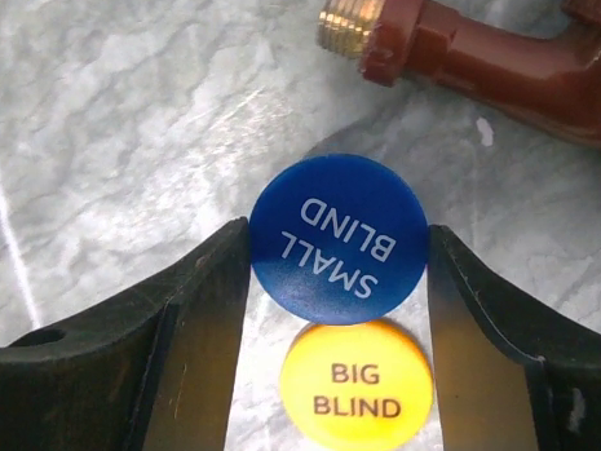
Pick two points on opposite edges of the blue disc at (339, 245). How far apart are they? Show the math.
Actual size ≈ 4.6 cm
Edges: (339, 154), (339, 323)
Size in pixels = 323 − 154 = 169 px
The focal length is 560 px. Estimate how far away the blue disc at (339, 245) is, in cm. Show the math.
Distance from the camera = focal length × actual size ÷ size in pixels = 560 × 4.6 ÷ 169 = 15.2 cm
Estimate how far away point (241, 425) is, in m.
0.191
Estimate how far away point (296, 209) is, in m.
0.145
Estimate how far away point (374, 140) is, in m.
0.162
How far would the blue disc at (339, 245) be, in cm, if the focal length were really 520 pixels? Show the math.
Distance from the camera = focal length × actual size ÷ size in pixels = 520 × 4.6 ÷ 169 = 14.2 cm
